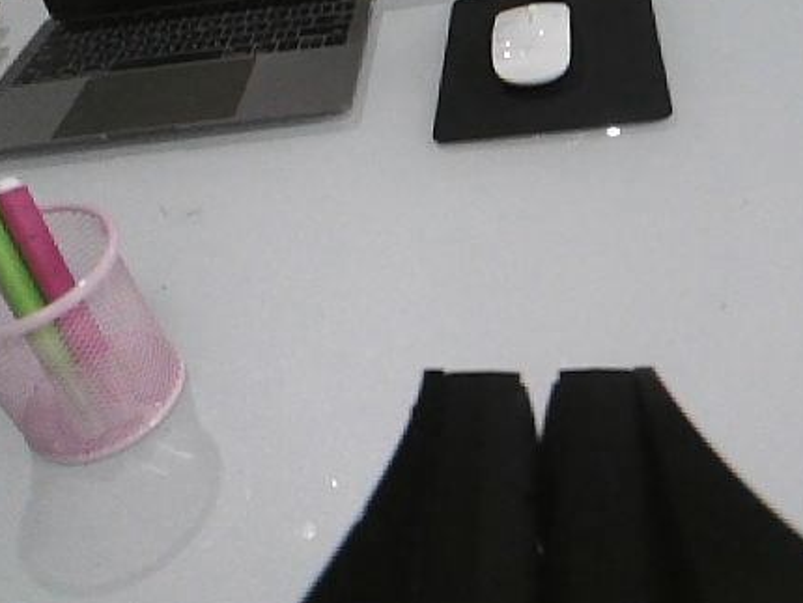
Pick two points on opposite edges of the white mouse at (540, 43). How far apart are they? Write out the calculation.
Real size ≈ 5.8 cm
Opposite edges: (492, 43), (570, 43)
Size in the image = 570 − 492 = 78 px
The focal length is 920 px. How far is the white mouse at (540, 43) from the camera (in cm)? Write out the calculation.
Depth = focal length × real size ÷ size in the image = 920 × 5.8 ÷ 78 = 68.4 cm
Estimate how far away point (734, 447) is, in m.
0.415
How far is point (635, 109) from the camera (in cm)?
61.9
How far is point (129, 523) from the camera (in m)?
0.426
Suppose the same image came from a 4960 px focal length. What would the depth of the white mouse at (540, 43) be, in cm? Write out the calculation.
Depth = focal length × real size ÷ size in the image = 4960 × 5.8 ÷ 78 = 368.8 cm
